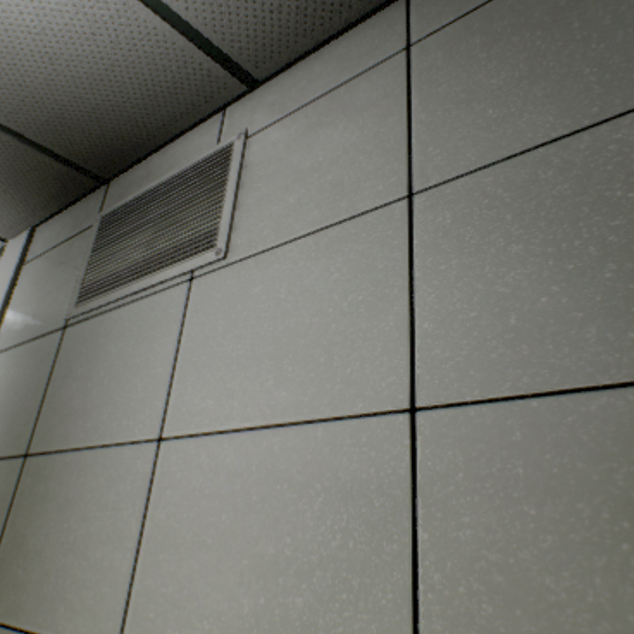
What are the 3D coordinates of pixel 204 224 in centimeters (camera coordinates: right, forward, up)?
(-36, 178, 31)

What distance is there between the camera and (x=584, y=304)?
900mm

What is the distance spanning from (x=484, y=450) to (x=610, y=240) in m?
0.41

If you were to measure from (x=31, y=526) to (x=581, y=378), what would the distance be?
176 cm

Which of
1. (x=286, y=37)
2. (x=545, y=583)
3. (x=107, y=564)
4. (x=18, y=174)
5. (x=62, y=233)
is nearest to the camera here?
(x=545, y=583)

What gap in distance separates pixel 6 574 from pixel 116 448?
23.5 inches

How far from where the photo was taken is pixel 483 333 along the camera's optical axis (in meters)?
1.01

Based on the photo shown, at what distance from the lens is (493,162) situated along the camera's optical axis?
111 cm

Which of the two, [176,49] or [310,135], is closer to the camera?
[310,135]

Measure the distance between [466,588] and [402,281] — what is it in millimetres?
567

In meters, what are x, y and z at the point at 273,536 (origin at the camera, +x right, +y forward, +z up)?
(-0.09, 1.20, -0.44)

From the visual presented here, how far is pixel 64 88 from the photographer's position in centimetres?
196

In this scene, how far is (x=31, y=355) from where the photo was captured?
2397 millimetres

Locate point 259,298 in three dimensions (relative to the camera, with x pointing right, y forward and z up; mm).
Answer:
(-152, 1491, 59)

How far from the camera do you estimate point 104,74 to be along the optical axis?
188 centimetres

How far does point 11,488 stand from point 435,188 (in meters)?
1.83

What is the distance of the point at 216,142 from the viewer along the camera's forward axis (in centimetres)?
197

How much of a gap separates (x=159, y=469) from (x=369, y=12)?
1435 mm

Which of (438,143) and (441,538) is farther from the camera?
(438,143)

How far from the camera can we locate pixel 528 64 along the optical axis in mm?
1125

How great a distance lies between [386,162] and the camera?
1.33 meters

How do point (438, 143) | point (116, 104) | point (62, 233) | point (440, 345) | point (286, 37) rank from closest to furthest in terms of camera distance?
point (440, 345) < point (438, 143) < point (286, 37) < point (116, 104) < point (62, 233)

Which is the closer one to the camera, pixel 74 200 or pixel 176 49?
pixel 176 49
